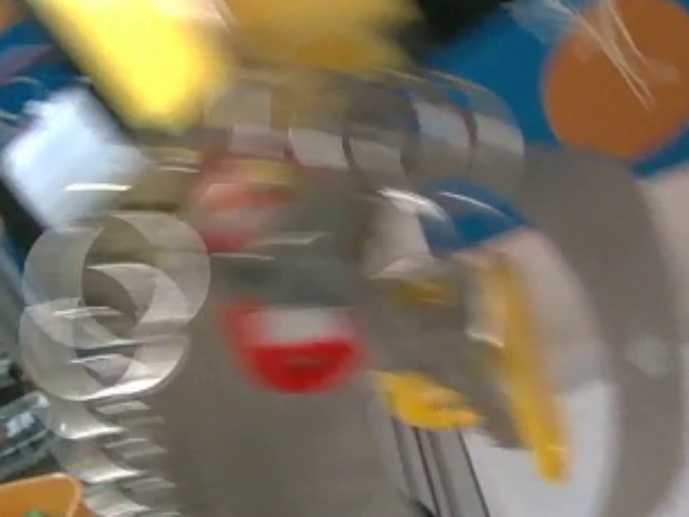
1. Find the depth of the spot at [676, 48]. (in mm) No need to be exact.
About 784 mm from the camera.
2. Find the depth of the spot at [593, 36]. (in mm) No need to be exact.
About 772 mm from the camera.
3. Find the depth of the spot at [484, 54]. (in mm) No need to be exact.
About 771 mm from the camera.
